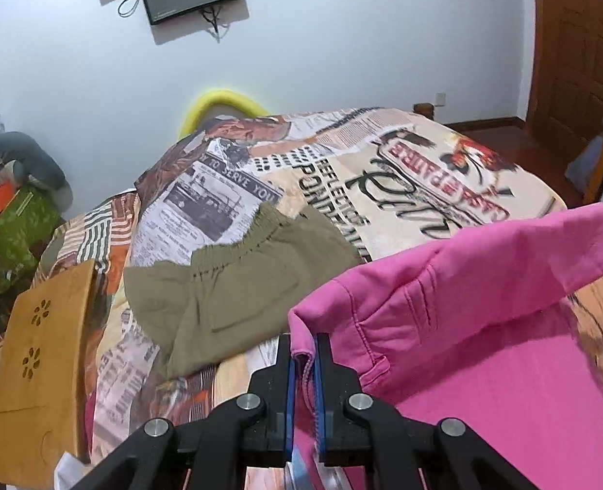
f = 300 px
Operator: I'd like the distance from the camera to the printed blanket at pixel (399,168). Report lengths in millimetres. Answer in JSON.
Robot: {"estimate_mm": 506}
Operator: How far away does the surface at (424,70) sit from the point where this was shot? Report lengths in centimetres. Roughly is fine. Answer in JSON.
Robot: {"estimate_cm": 139}
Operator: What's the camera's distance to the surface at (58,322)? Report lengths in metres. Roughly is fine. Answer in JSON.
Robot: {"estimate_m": 0.45}
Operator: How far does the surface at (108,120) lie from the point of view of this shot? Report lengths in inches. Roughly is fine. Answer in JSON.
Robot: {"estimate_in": 43}
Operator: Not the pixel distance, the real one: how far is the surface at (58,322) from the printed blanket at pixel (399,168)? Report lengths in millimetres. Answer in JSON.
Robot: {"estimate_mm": 743}
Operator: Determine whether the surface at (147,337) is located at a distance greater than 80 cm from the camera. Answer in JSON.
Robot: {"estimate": false}
